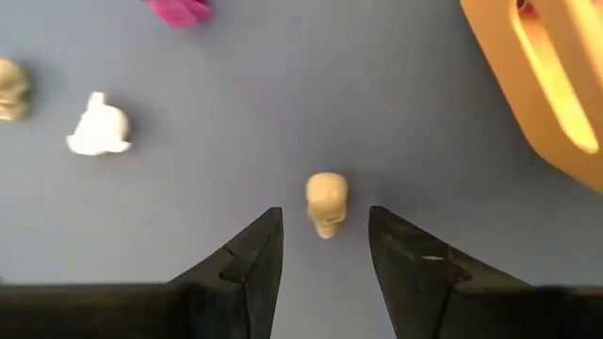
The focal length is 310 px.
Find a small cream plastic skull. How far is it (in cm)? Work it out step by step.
Location: (327, 204)
Edge pixels: (307, 205), (346, 205)
Size in pixels = 346 - 307 = 39 px
True size ~ 1.3 cm
Depth = focal length * true size / size in pixels = 310 * 1.3 / 39 = 10.3 cm
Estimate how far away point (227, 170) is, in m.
0.120
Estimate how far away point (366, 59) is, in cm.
10.2
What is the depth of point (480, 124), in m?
0.100
